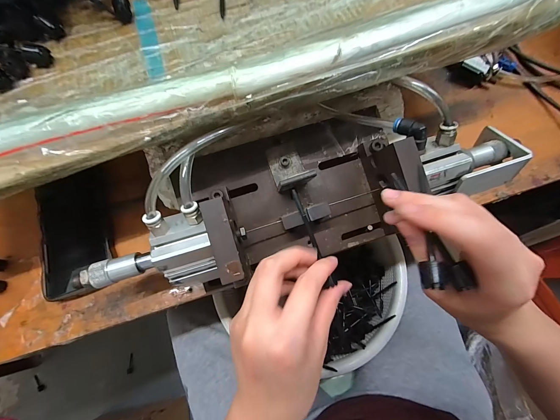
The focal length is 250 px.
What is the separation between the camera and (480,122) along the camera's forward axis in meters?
0.349

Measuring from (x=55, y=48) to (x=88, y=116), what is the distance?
0.109 metres

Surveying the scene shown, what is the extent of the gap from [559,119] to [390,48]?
0.330m

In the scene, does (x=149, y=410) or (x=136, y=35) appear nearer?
(x=136, y=35)

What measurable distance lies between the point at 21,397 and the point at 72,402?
0.573 ft

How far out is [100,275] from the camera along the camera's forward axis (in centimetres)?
22.5

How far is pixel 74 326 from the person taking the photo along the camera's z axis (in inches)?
11.04

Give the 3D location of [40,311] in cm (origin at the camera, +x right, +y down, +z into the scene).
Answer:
(-27.5, 11.6, 28.6)

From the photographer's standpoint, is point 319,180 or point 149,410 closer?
point 319,180

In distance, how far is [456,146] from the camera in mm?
235

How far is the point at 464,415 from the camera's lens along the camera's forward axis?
330 millimetres

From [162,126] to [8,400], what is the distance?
1297 millimetres

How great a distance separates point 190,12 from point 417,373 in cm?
54.2

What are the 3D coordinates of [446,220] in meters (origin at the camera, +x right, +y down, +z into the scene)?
(0.094, 0.006, 0.140)

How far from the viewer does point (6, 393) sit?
862mm

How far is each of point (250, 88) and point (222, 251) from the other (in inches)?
5.22

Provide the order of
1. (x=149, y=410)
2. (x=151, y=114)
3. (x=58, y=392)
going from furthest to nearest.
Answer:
(x=58, y=392), (x=149, y=410), (x=151, y=114)

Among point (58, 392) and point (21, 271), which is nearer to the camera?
point (21, 271)

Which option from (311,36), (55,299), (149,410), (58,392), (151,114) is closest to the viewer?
(151,114)

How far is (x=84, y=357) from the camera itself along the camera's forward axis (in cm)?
89.9

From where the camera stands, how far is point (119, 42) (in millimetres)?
231

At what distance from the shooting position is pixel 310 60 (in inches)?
7.88

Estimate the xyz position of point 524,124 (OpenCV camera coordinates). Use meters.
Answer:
(0.347, -0.121, 0.354)
